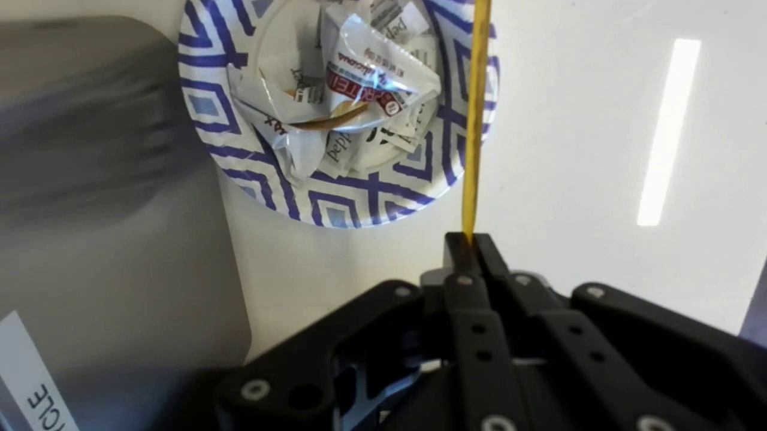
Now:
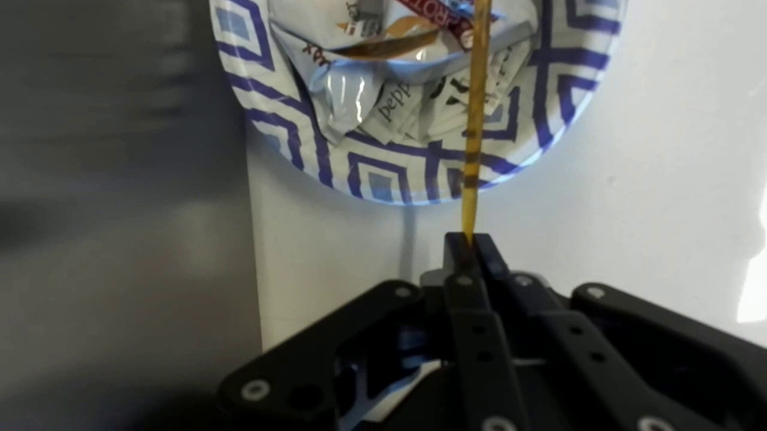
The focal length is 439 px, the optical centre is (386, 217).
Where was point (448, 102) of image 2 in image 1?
[380, 143]
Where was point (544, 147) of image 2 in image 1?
[451, 185]
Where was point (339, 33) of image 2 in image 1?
[290, 101]
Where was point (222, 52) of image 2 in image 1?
[198, 129]
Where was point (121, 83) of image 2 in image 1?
[129, 173]
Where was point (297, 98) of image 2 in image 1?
[261, 151]
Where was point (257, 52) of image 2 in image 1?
[226, 123]
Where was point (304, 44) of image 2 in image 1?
[265, 117]
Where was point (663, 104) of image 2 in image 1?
[533, 135]
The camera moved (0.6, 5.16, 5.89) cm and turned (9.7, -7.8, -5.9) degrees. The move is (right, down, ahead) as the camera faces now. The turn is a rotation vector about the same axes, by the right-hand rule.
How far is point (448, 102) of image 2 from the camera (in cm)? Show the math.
Same point in image 1: (380, 143)
Lens distortion: small
Corrected for the turn = (380, 143) rotated by (-9.7, 7.8, 5.9) degrees = (444, 221)
Parallax in y = 221 - 102 = 119 px
Pixels from centre = 221 - 217 = 4 px
Depth = (focal length * move down - pixels from centre * move ahead) / parallax = (439 * 5.16 - 4 * 5.89) / 119 = (2265.24 - 23.56) / 119 = 2241.68 / 119 = 18.8 cm
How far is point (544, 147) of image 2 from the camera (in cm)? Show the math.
Same point in image 1: (451, 185)
Lens distortion: small
Corrected for the turn = (451, 185) rotated by (-9.7, 7.8, 5.9) degrees = (513, 270)
Parallax in y = 270 - 147 = 123 px
Pixels from centre = 270 - 217 = 53 px
Depth = (focal length * move down - pixels from centre * move ahead) / parallax = (439 * 5.16 - 53 * 5.89) / 123 = (2265.24 - 312.17) / 123 = 1953.07 / 123 = 15.9 cm
